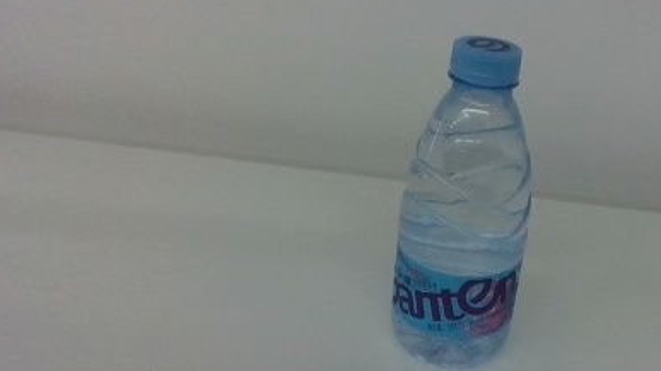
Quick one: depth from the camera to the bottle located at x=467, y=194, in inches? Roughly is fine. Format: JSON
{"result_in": 14}
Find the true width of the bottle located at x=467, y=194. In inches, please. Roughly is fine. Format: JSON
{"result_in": 2}
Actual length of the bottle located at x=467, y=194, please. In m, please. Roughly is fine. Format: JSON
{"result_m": 0.16}
